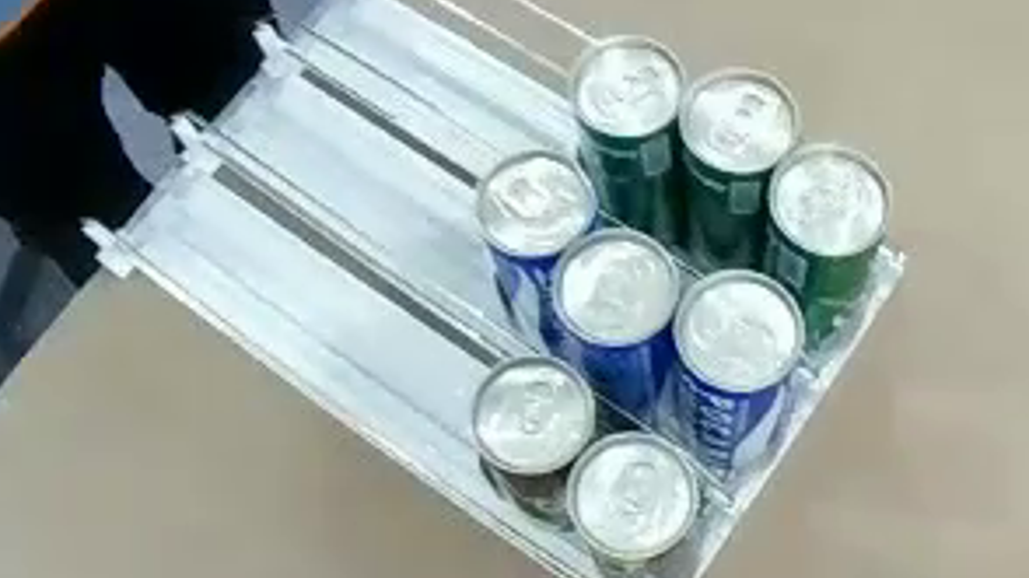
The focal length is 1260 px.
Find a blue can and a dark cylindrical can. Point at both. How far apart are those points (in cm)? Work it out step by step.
Blue can: pixel (617, 281), depth ~ 51.5 cm
Dark cylindrical can: pixel (827, 190), depth ~ 52.6 cm
Difference across the image ~ 9.6 cm
Depth difference = 52.6 - 51.5 = 1.1 cm
Total distance = sqrt(difference across the image**2 + depth difference**2) = sqrt(9.6**2 + 1.1**2) = 9.7 cm
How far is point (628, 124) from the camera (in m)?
0.545
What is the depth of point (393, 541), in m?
0.618
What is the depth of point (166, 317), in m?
0.672
